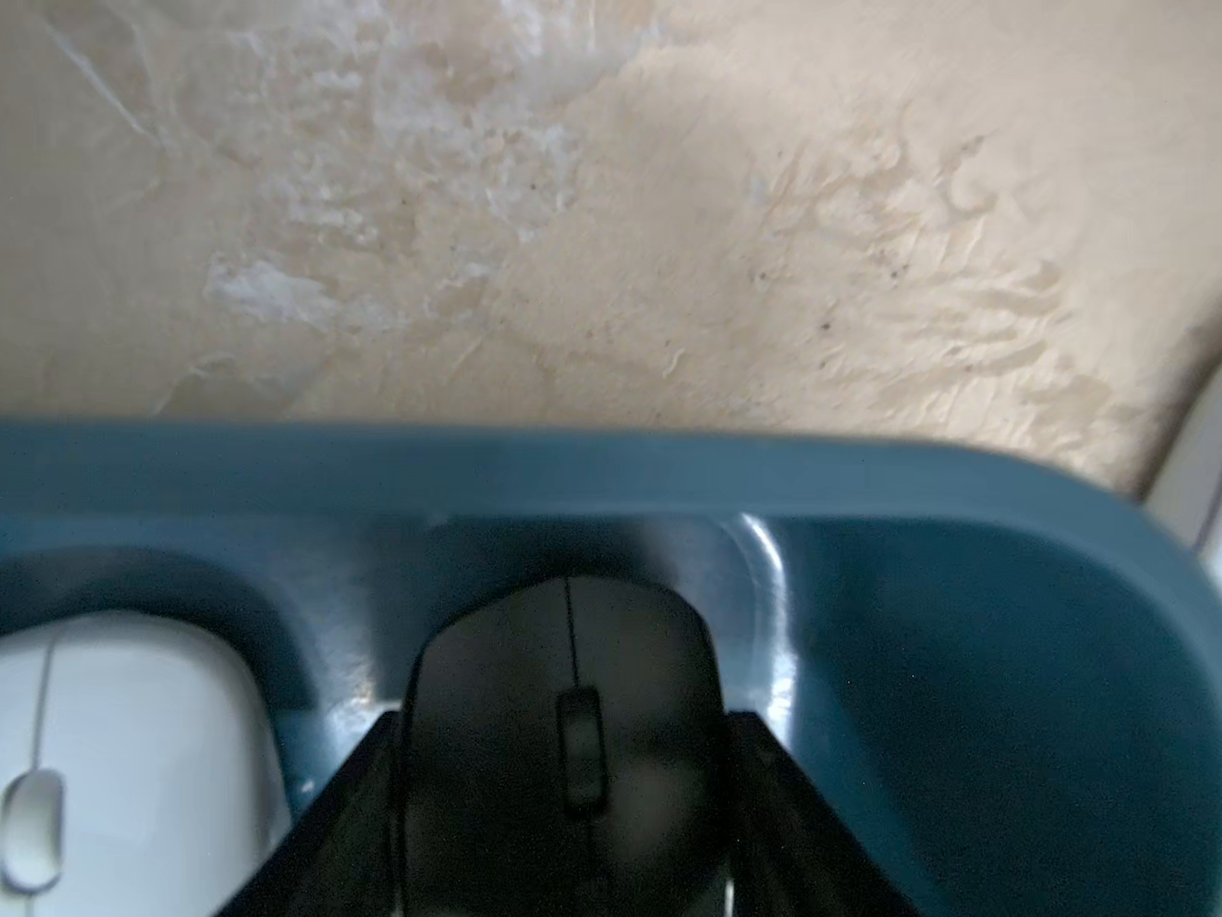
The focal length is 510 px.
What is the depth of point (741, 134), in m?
0.090
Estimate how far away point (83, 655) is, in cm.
8.4
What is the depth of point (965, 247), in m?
0.100
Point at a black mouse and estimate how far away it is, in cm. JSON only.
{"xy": [564, 761], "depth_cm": 8.0}
